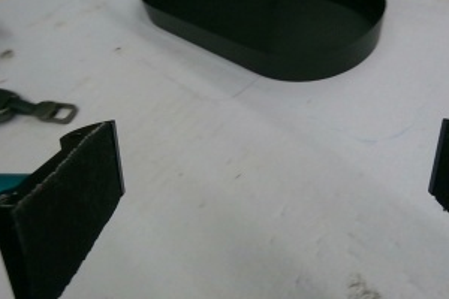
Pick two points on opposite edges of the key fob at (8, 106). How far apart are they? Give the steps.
Physical span ~ 2.7 cm
Edge pixels: (8, 118), (9, 91)
Span in pixels = sqrt((9 - 8)**2 + (118 - 91)**2) = 27 px
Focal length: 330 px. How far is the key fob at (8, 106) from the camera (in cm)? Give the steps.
Distance = focal length * physical span / span in pixels = 330 * 2.7 / 27 = 33.0 cm
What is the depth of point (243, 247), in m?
0.204
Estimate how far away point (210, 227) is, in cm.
21.6
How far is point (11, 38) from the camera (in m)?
0.423
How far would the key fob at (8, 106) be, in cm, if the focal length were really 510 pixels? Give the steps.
Distance = focal length * physical span / span in pixels = 510 * 2.7 / 27 = 51.0 cm
